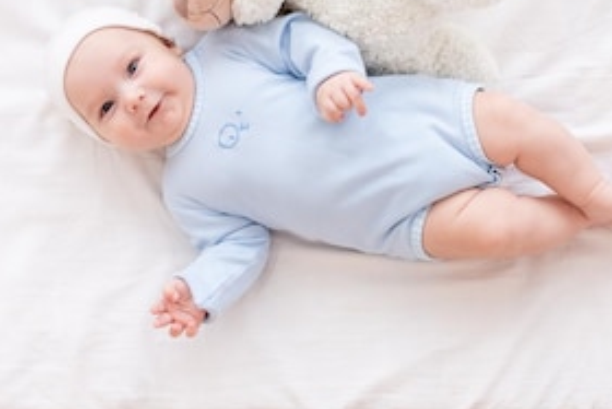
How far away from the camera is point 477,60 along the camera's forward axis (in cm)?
124

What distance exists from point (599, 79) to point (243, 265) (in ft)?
1.46

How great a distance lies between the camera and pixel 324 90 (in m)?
1.15

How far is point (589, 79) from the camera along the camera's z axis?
50.4 inches

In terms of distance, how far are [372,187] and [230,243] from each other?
16 cm

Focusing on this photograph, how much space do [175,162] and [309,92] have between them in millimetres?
165

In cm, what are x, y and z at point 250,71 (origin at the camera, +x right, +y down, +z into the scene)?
(-6, -14, 124)

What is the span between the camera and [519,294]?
49.8 inches

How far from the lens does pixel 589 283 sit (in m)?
1.26

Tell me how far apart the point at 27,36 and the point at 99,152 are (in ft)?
0.51

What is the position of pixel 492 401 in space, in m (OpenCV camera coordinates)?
(0.20, 0.21, 1.26)

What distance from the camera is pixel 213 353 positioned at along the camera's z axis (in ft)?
4.21

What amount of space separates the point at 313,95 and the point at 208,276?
0.71ft

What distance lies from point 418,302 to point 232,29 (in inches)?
14.1

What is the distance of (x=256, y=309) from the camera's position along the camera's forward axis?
129 centimetres

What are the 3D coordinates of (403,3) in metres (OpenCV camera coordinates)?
(0.10, -0.21, 1.18)

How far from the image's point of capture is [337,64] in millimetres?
1161

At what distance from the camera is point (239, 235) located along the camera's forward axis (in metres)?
1.25
